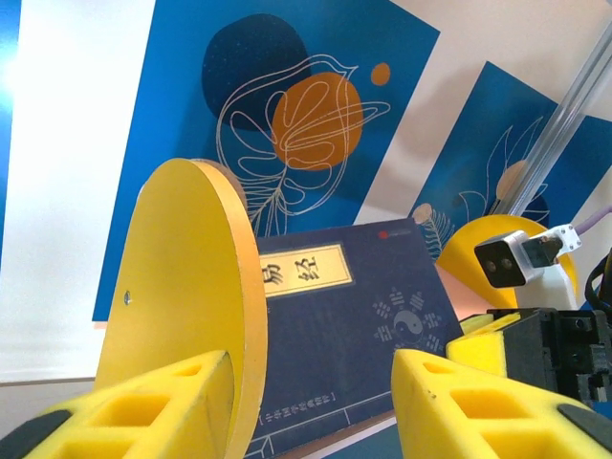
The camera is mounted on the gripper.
Determine the additional camera distance of the surface at (x=232, y=80) over the surface at (x=258, y=405). Give it in millimeters. Format: JSON
=> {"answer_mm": 348}
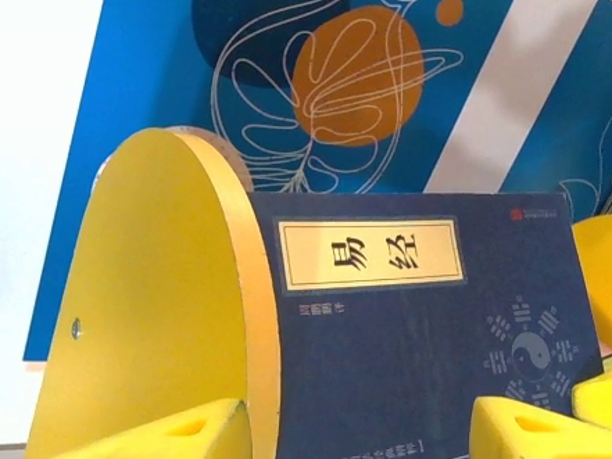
Determine the additional camera distance of the surface at (x=72, y=90) over the surface at (x=107, y=436). Give it in millimeters. Format: JSON
=> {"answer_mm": 259}
